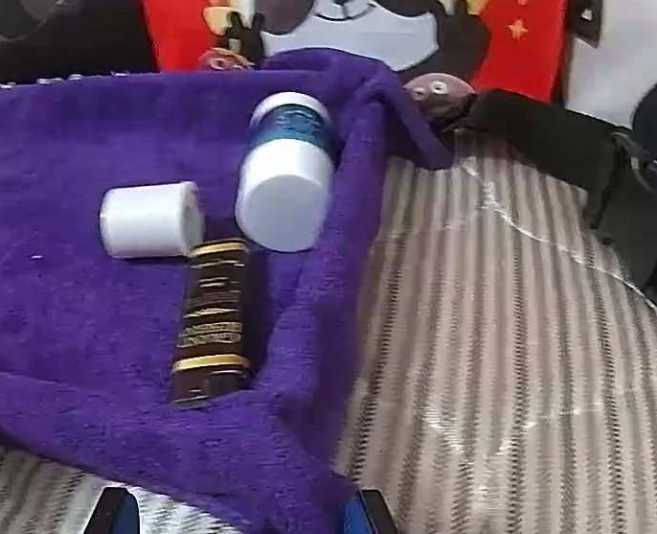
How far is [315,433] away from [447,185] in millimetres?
163

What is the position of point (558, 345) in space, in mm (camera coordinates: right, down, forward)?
(81, 25, 193)

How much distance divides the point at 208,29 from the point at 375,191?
152 mm

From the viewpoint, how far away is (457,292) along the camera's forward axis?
0.21m

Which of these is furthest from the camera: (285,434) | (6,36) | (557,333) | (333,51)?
(6,36)

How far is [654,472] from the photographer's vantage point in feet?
0.50

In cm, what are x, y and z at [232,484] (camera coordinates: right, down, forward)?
(-2.1, 4.9, 12.5)

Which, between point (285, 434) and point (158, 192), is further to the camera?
point (158, 192)

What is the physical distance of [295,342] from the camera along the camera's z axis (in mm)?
149

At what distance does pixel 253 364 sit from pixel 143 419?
0.179ft

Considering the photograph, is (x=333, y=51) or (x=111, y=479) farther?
(x=333, y=51)

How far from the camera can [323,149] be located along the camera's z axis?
0.23 metres

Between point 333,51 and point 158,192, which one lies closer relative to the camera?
point 158,192

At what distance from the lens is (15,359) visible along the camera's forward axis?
0.617ft

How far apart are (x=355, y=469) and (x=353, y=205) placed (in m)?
0.09

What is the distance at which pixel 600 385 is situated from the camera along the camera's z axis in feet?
0.59

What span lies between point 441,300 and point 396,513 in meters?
0.09

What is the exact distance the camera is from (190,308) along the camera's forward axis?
0.623 feet

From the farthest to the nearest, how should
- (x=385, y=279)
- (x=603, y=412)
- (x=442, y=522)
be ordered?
1. (x=385, y=279)
2. (x=603, y=412)
3. (x=442, y=522)

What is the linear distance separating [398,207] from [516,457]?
127 mm

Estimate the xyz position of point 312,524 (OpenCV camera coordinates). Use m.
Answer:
(-0.002, 0.055, 0.117)

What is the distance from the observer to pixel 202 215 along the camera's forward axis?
0.25 meters

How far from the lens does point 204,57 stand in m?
0.31
